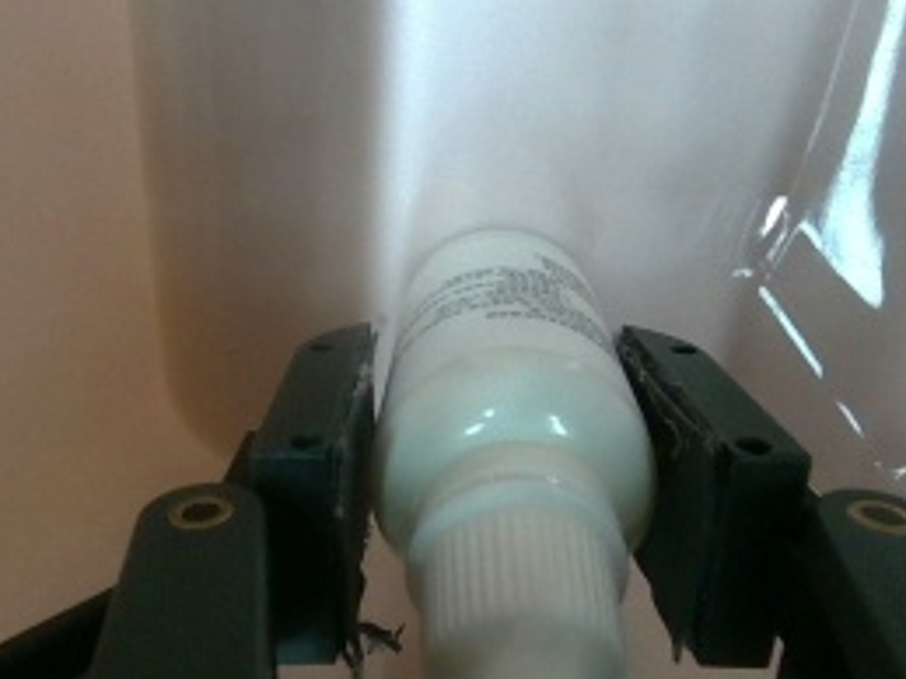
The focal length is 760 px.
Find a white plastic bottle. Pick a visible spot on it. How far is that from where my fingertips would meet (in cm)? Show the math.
Where the fingertips would meet: at (478, 400), depth ~ 11.2 cm
White plastic bottle: at (515, 449), depth ~ 7.1 cm
Forward = object depth - fingertip depth = 7.1 - 11.2 = -4.1 cm
Right of the fingertips ~ 0.0 cm
Down from the fingertips ~ 0.2 cm
Distance = sqrt(forward**2 + right**2 + down**2) = sqrt((-4.1)**2 + 0.0**2 + 0.2**2) = 4.1 cm
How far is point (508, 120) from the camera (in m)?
0.11
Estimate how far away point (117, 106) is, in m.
0.11
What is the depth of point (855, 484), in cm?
13.3
